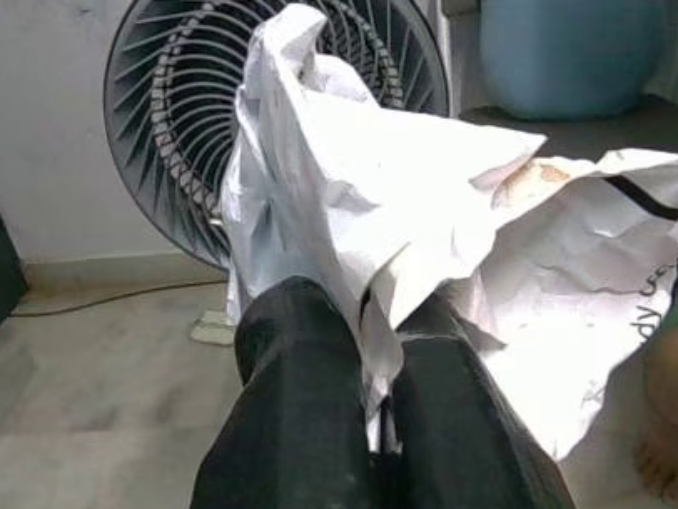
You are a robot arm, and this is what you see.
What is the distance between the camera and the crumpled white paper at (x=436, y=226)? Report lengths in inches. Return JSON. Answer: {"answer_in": 3.0}
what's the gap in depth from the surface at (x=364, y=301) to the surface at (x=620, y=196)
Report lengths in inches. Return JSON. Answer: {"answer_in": 0.9}
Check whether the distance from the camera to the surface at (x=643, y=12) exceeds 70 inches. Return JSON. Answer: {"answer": false}
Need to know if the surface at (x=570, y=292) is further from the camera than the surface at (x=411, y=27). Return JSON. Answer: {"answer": false}
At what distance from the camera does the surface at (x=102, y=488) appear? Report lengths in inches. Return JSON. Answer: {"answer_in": 41.6}
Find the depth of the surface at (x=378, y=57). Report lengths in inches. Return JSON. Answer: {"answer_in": 20.2}
